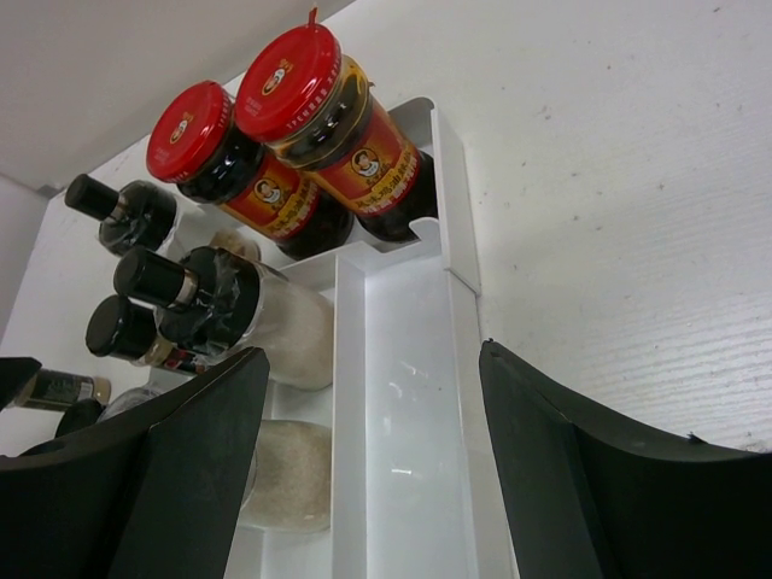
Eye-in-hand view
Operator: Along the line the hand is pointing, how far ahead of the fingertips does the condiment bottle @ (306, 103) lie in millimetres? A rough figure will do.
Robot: ~127 mm
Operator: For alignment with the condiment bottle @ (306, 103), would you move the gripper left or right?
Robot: Left
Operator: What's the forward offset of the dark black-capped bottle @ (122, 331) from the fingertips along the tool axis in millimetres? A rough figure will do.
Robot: ~88 mm
